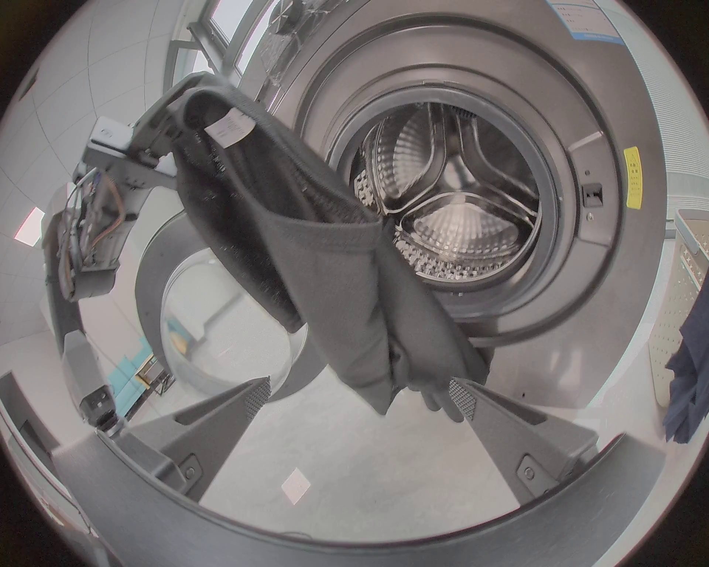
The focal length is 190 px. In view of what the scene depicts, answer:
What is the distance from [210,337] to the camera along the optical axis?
314 mm

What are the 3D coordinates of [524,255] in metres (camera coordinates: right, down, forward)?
(0.240, -0.039, 0.215)

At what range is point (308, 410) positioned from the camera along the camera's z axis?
61.7 centimetres

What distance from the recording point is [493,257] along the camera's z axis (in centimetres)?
42.0

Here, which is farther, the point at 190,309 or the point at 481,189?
the point at 481,189

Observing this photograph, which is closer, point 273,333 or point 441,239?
point 273,333

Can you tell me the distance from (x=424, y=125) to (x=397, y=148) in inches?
3.78

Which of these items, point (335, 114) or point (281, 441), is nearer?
point (335, 114)

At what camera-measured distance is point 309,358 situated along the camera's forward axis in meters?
0.395

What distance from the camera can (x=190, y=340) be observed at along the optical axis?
0.979ft

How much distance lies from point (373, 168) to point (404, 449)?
765 mm

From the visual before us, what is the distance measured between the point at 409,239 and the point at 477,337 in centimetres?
37.6

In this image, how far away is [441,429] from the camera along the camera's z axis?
1.234 ft

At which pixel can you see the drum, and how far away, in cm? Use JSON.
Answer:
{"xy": [451, 198], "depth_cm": 43.3}

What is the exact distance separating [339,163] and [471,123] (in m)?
0.320

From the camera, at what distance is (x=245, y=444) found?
0.576 meters

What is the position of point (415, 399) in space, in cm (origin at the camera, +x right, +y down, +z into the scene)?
(17.3, 33.5, 48.0)

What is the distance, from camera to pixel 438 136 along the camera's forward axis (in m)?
0.344
